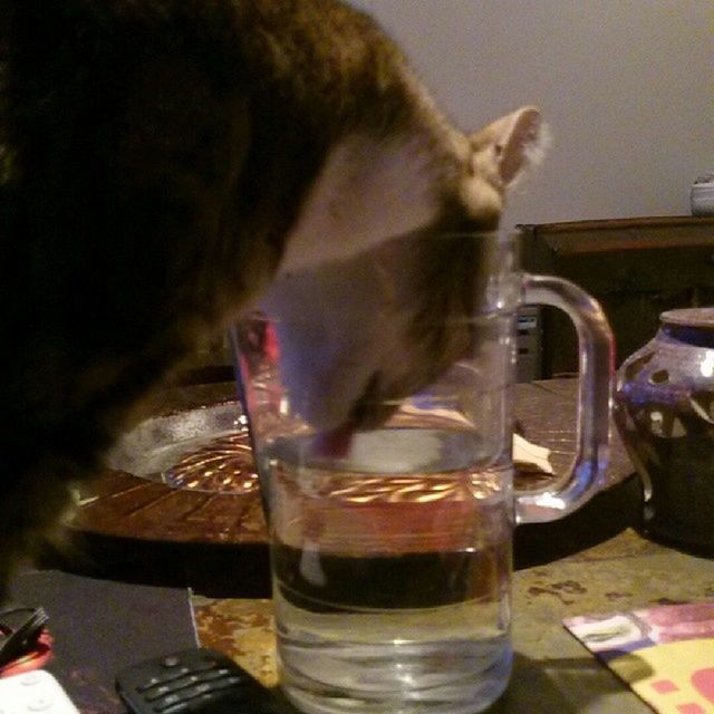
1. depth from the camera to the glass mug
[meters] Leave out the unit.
0.606
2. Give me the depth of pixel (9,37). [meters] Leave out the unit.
0.537
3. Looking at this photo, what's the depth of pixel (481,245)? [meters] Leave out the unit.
0.588
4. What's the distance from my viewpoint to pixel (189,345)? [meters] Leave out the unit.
0.590
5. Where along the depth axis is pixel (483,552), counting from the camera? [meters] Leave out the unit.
0.607
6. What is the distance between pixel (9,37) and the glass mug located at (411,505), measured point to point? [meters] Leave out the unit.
0.225
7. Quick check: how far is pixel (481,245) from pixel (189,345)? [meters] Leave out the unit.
0.114
